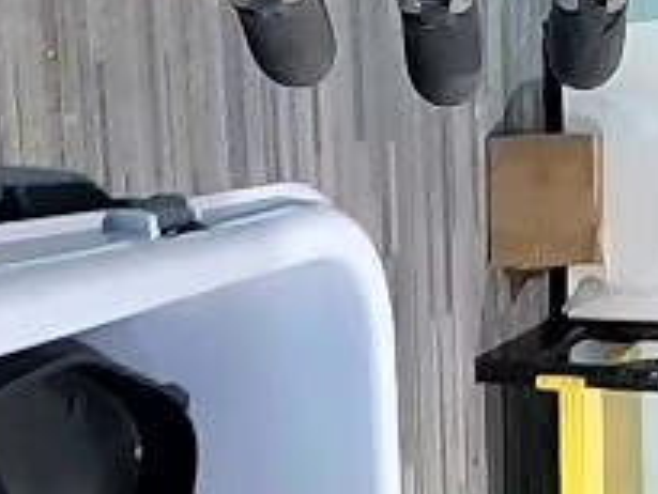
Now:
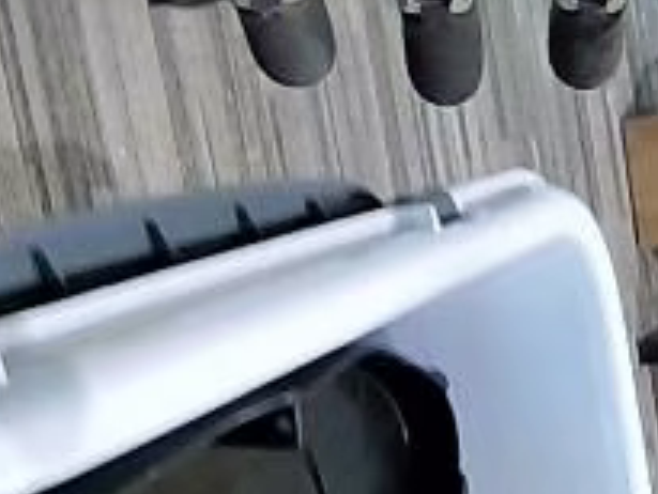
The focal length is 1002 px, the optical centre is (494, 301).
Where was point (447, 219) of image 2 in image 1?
[177, 229]
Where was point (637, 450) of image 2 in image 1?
[395, 485]
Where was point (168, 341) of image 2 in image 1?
out of view
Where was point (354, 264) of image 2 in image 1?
[24, 273]
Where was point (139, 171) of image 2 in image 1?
out of view
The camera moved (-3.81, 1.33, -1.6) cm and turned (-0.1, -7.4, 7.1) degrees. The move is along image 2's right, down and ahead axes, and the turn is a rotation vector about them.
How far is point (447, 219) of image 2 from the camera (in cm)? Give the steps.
Match in image 1: (177, 229)
Lens distortion: small
Corrected for the turn = (177, 229) rotated by (0.1, 7.4, -7.1) degrees = (308, 260)
Parallax in x = 308 − 447 = -139 px
Pixels from centre = 308 − 494 = -186 px
Depth = (focal length × move right − pixels from centre × move ahead) ÷ parallax = (1002 × (-3.81) − (-186) × (-1.6)) ÷ (-139) = (-3817.62 − 297.6) ÷ (-139) = -4115.22 ÷ (-139) = 29.6 cm
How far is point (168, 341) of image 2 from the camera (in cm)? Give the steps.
Match in image 1: out of view, so can't triangulate
Depth ≈ 18.2 cm
